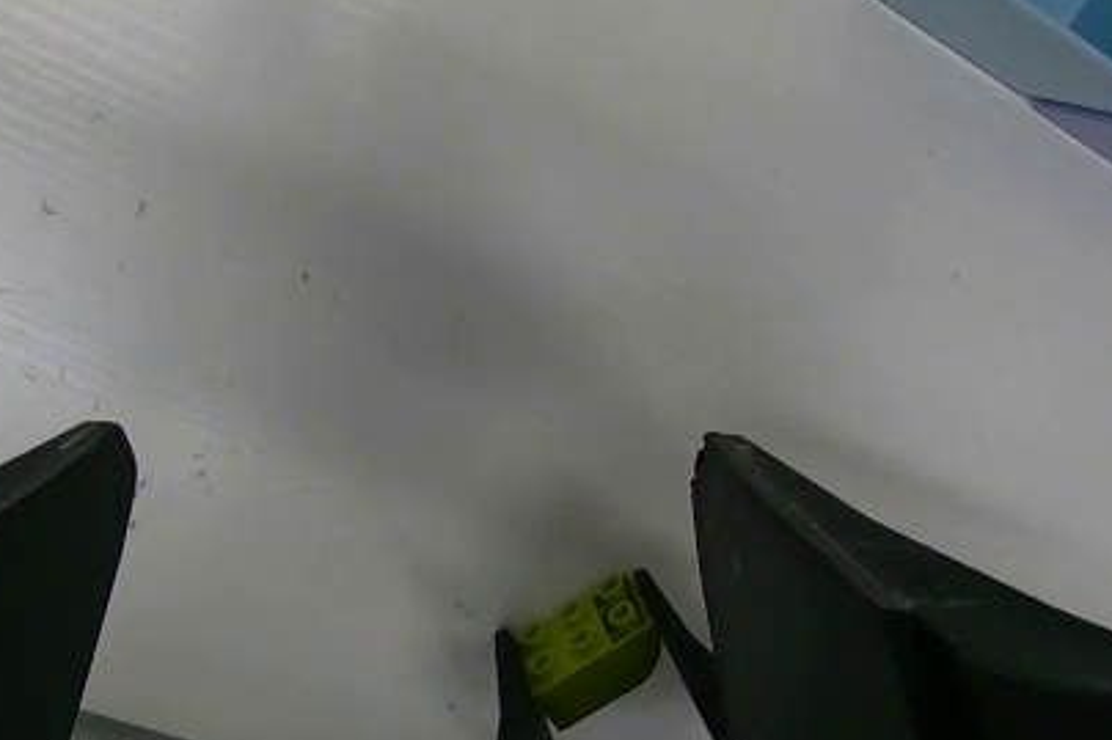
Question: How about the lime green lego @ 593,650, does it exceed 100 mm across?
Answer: no

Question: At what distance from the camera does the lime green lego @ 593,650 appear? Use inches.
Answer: 13.9

